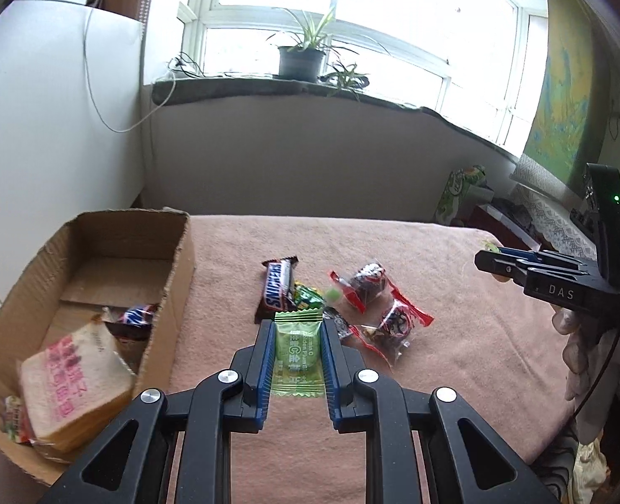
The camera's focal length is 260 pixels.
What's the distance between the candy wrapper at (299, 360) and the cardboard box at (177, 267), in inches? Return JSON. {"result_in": 5.0}
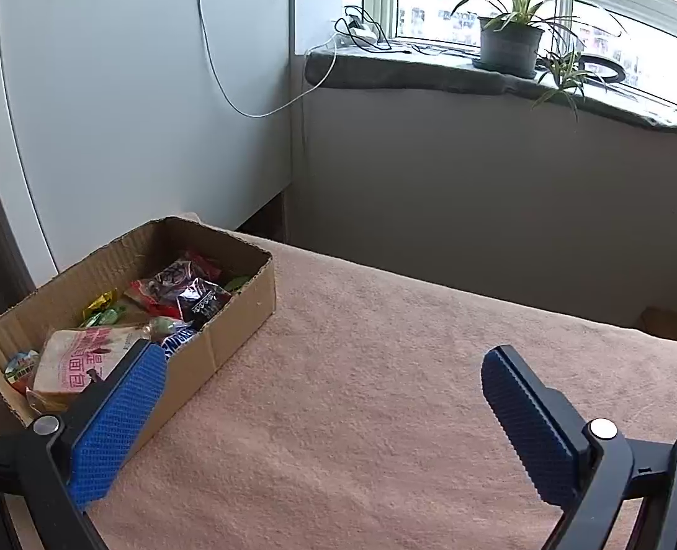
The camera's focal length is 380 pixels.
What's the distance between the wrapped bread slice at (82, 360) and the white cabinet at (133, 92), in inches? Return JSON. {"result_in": 13.9}
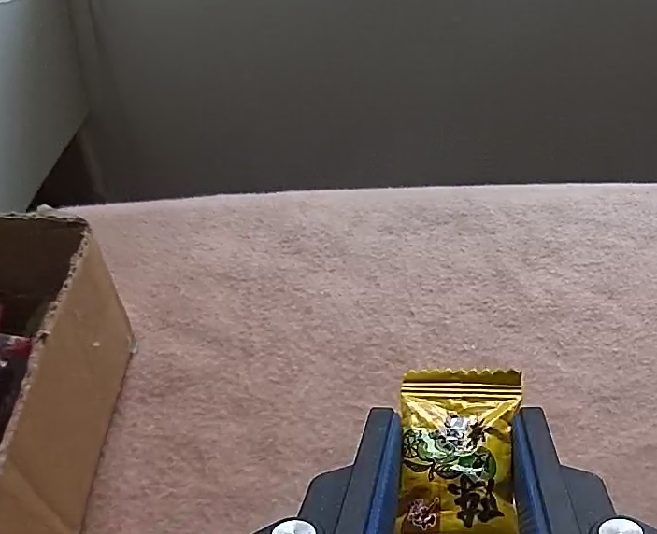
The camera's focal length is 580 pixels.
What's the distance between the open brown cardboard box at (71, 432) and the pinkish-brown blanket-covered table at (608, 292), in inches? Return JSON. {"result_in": 9.4}
